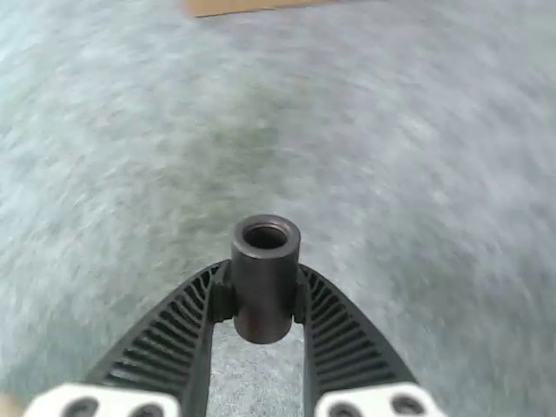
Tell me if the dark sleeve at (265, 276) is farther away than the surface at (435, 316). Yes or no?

No

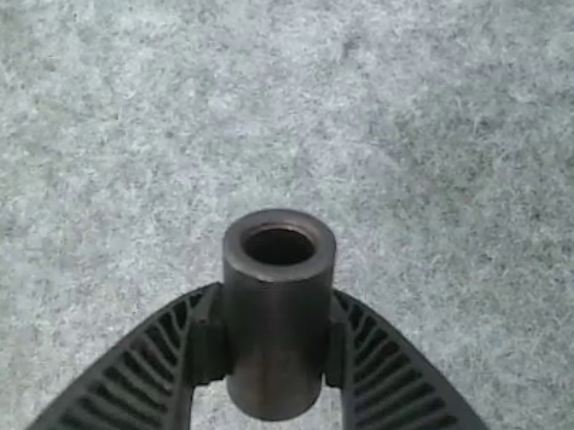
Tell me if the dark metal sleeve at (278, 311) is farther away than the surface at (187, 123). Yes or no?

No

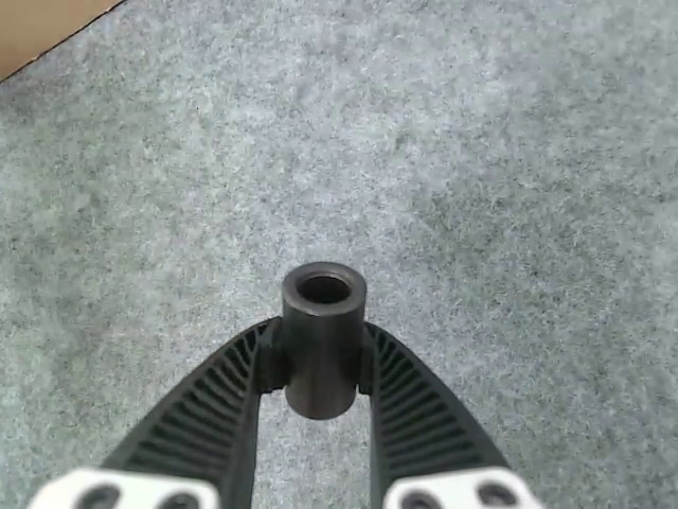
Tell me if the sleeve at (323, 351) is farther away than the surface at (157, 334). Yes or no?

No

